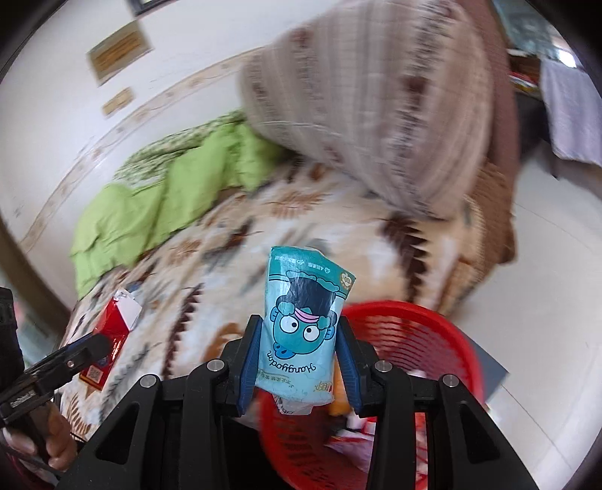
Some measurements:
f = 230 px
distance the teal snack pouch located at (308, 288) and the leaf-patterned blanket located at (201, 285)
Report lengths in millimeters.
362 mm
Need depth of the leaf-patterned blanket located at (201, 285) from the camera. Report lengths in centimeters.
41.8 cm
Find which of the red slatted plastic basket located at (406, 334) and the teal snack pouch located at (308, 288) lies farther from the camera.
The red slatted plastic basket
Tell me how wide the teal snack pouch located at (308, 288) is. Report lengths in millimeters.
35 mm
